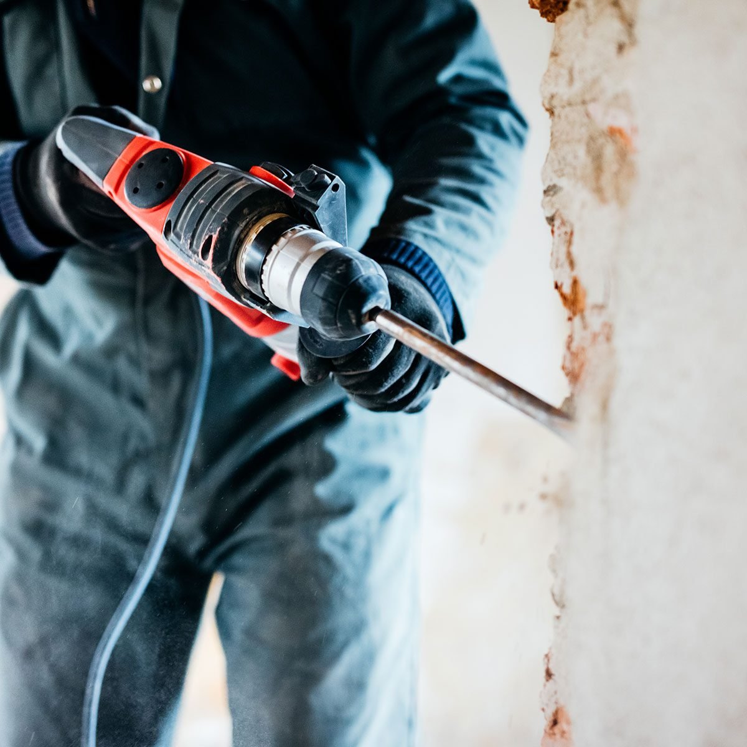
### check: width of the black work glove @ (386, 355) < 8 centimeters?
No

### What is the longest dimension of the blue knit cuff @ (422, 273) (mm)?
close to 107 millimeters

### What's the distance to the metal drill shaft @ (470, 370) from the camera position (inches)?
Around 25.6 inches.

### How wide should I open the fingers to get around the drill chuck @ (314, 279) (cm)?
It measures about 5.8 centimeters.

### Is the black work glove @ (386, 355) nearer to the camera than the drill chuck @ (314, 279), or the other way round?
The drill chuck, by the look of it.

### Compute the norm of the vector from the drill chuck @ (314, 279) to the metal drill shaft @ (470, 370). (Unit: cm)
I get 12.5 centimeters.

